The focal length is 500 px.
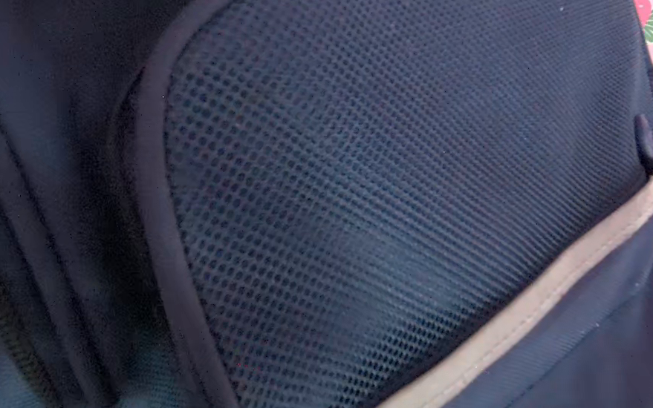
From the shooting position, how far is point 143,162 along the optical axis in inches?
3.46

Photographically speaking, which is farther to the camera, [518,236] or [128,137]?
[518,236]

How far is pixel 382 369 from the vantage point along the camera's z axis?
4.75 inches

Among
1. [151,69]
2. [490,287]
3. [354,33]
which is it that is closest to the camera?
[151,69]

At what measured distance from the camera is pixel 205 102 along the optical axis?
9.2cm

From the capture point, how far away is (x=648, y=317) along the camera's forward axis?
19.4 cm

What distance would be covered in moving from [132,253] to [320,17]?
0.060 metres

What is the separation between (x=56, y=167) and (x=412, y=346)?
88 millimetres

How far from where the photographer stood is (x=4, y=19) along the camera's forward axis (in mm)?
82

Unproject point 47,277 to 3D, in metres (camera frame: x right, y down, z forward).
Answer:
(-0.052, 0.012, 0.094)

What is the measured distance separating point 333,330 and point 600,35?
15.3 centimetres

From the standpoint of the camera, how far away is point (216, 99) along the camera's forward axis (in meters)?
0.093

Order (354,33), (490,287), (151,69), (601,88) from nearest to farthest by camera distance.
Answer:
(151,69)
(354,33)
(490,287)
(601,88)

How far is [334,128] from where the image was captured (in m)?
0.107

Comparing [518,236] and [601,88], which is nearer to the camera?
[518,236]

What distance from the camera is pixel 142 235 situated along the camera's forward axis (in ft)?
0.316

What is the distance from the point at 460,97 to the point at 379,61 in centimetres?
3.0

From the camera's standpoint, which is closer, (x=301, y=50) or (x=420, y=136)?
(x=301, y=50)

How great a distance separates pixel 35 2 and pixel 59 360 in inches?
2.50

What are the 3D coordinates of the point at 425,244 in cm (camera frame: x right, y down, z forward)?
(2.4, 0.9, 12.6)

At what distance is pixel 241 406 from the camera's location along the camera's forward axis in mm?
100

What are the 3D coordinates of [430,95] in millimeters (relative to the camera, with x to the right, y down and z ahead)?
(26, -26, 125)

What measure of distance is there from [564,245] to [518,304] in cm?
3.2
